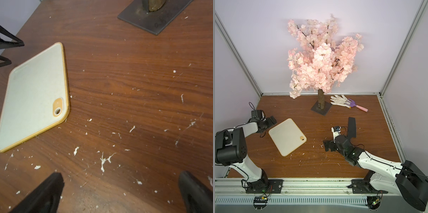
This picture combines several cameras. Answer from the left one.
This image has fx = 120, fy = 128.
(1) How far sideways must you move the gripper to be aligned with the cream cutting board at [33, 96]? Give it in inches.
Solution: That's 8.5 in left.
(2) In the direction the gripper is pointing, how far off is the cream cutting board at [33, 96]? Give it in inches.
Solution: 9.0 in in the pointing direction.
